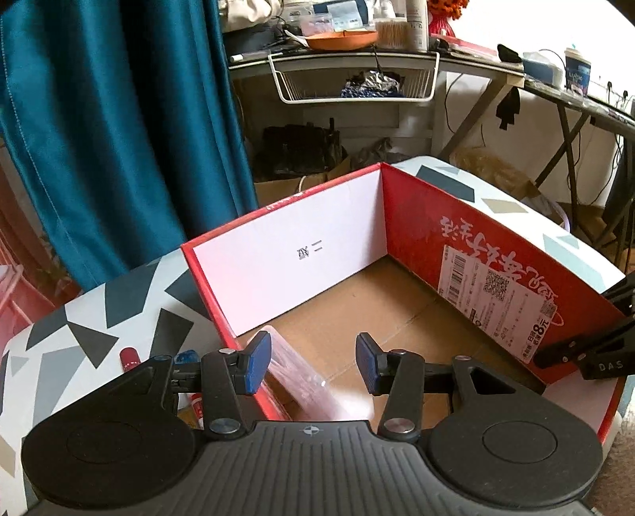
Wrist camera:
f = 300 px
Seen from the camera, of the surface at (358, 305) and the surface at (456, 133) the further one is the surface at (456, 133).
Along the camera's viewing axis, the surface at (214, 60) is 459 millimeters out.
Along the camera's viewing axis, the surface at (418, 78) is 549 millimeters out.
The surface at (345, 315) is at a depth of 321 millimeters.
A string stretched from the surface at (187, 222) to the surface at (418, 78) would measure 590 millimeters.
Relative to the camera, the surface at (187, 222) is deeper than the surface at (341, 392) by 245 millimeters.
